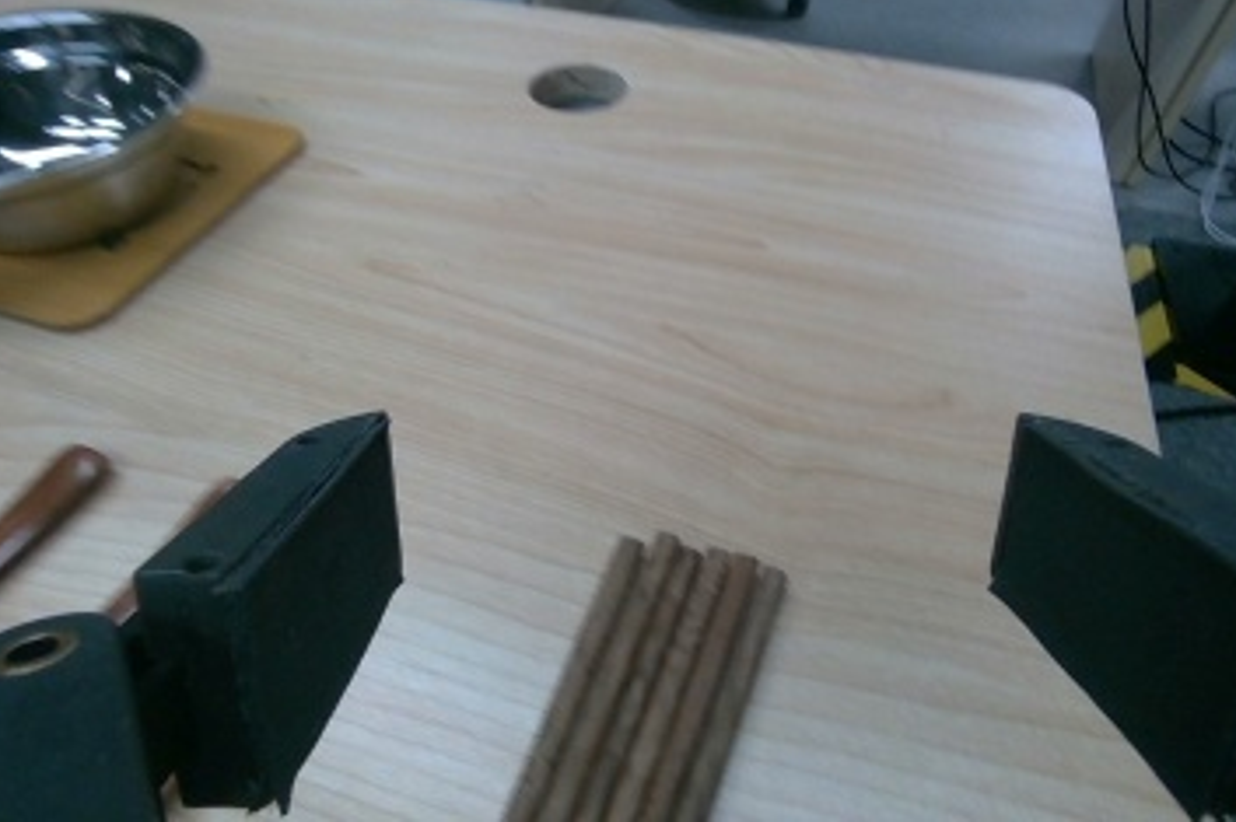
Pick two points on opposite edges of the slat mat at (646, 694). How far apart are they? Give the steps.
Actual span ≈ 4.3 cm
Edges: (565, 666), (740, 727)
Span in the image = √((740 - 565)² + (727 - 666)²) = 185 px
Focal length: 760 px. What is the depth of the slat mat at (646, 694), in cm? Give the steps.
Depth = focal length × actual span / span in the image = 760 × 4.3 / 185 = 17.7 cm
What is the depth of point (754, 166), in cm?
33.6
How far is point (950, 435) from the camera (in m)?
0.24
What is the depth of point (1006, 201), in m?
0.32
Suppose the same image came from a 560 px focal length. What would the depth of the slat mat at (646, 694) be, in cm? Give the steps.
Depth = focal length × actual span / span in the image = 560 × 4.3 / 185 = 13.0 cm
